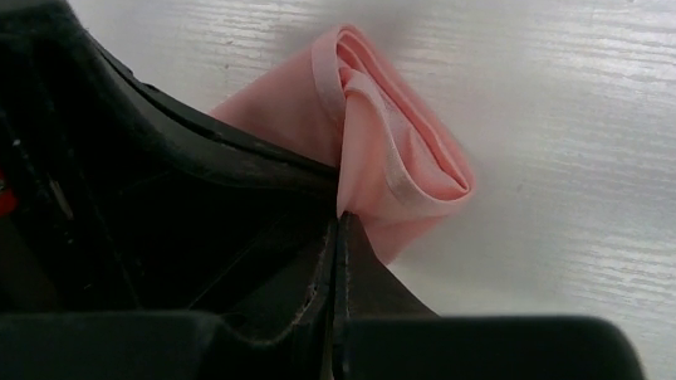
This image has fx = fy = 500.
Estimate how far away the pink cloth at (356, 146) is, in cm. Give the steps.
Real size ≈ 7.1 cm
Endpoints: (279, 65), (432, 227)
Apparent size = √((432 - 279)² + (227 - 65)²) = 223 px
Depth = focal length × real size / apparent size = 500 × 7.1 / 223 = 15.9 cm
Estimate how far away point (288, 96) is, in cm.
15.4
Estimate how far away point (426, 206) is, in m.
0.15
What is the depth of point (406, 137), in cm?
15.1
